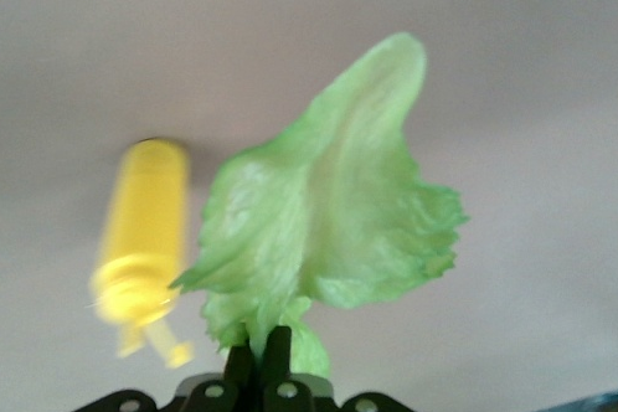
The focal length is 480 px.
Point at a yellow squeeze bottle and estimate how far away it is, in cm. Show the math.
Location: (140, 262)
Edge pixels: (101, 254), (184, 252)
Apparent size = √((184 - 101)² + (254 - 252)²) = 83 px
Real size ≈ 4.9 cm
Depth = focal length × real size / apparent size = 480 × 4.9 / 83 = 28.3 cm
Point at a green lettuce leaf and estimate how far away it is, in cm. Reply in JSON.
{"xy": [323, 215], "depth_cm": 14.2}
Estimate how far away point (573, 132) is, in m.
0.44
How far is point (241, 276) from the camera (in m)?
0.14
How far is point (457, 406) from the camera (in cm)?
72.5
